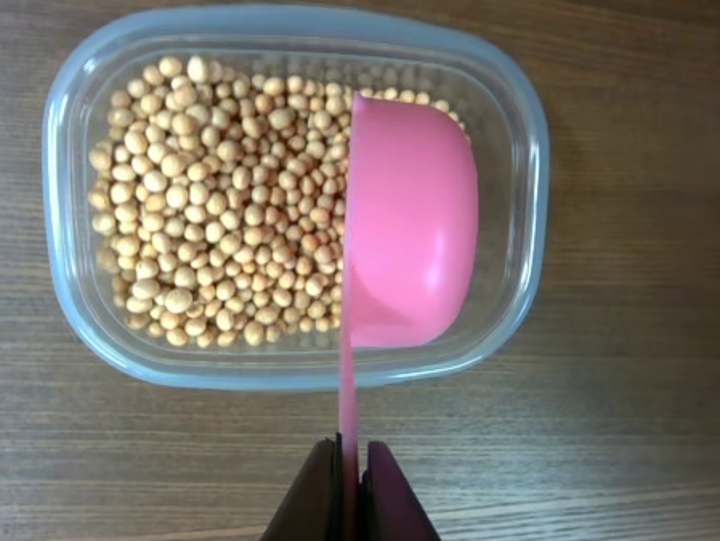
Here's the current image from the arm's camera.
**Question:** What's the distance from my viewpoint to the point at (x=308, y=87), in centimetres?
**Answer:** Roughly 18.7 centimetres.

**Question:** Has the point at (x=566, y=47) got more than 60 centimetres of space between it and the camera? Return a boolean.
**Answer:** false

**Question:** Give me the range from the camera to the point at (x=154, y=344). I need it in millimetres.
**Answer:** 169 millimetres, roughly.

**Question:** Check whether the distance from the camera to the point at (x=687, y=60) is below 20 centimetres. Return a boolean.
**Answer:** false

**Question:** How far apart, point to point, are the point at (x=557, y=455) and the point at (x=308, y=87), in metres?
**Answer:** That's roughly 0.230 metres.

